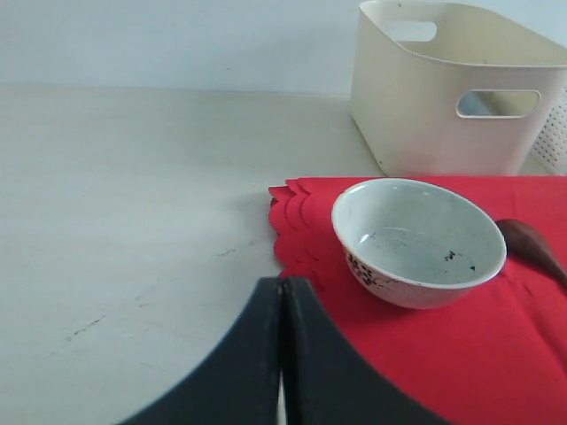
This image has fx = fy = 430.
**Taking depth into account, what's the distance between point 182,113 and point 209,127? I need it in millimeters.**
Best guess: 56 millimeters.

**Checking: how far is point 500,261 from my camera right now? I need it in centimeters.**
Roughly 28 centimeters from the viewpoint.

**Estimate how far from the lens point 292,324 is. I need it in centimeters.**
The depth is 9 centimeters.

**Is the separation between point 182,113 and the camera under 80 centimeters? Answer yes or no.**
yes

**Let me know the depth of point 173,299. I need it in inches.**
Estimated at 13 inches.

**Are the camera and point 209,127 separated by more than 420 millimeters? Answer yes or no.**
yes

